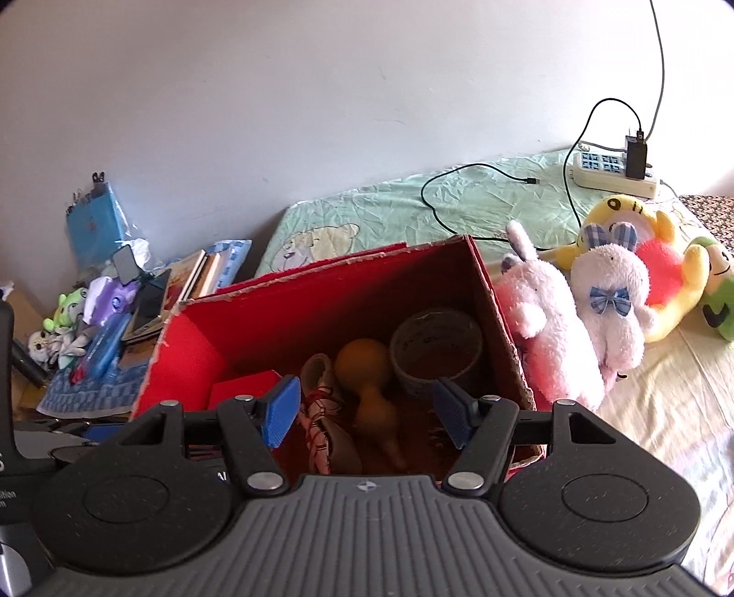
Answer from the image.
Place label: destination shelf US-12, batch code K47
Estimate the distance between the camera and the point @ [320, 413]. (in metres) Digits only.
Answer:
0.274
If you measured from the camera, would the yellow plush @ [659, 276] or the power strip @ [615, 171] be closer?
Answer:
yellow plush
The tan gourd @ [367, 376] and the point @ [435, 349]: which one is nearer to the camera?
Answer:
tan gourd
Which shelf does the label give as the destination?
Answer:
US-12
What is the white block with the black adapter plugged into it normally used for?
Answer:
Powering several electrical devices
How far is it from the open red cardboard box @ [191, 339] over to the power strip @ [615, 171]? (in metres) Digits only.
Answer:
0.672
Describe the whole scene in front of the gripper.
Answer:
A black gripper with blue-tipped fingers reaches toward an open box with a red interior that holds a tan gourd, a round container and a few other items. Soft toys sit to the right of the box, and a cluttered pile of books, toys and bags is on the left. Behind it are a pale green cloth, black cables and a plain light wall.
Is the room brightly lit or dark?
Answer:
Brightly lit
